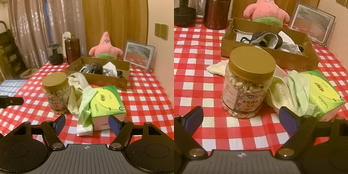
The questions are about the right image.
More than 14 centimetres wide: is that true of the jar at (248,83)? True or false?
False.
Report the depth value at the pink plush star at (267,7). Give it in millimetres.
Roughly 636 millimetres.
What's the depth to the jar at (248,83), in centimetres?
Roughly 28.0 centimetres.
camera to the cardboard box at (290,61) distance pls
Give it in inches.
Roughly 19.0 inches.
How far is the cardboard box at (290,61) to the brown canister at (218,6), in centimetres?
Roughly 36.9 centimetres.
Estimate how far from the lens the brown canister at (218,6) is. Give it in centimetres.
Roughly 59.6 centimetres.
